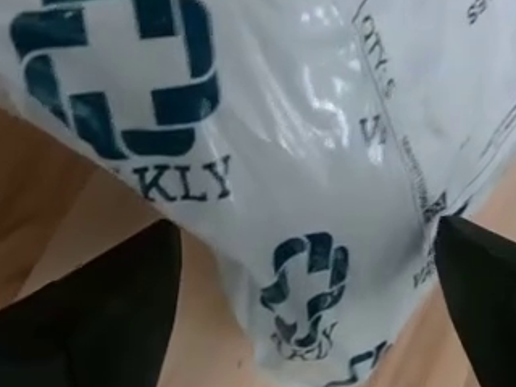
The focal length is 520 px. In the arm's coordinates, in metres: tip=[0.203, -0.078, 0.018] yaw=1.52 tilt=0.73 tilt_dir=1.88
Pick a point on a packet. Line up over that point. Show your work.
Packet: at (310, 337)
Where the gripper would land: (314, 241)
Error right in the picture ≈ -0.015 m
Error up in the picture ≈ -0.012 m
Picture right, in the arm's axes = (cos(yaw), sin(yaw)) = (cos(1.52), sin(1.52)) = (0.051, 0.999)
Picture up, in the arm's axes = (-sin(yaw), cos(yaw)) = (-0.999, 0.051)
Move = error right * picture right + error up * picture up = -0.015 * (0.051, 0.999) + (-0.012) * (-0.999, 0.051) = (0.011, -0.016) m
Goal = tip + move = (0.203, -0.078) + (0.011, -0.016) = (0.214, -0.094) m
Distance to move = sqrt(0.011^2 + (-0.016)^2) = 0.019 m
Lined up before moving (within 0.02 m)? 0.019 < 0.02, so yes
